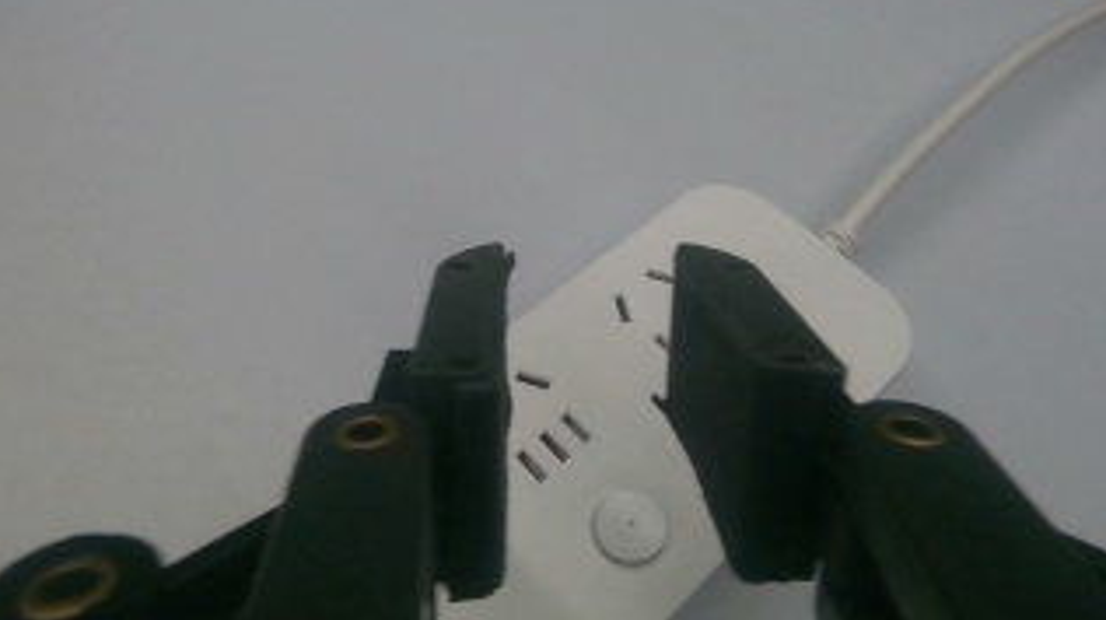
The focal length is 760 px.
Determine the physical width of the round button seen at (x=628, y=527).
14 mm

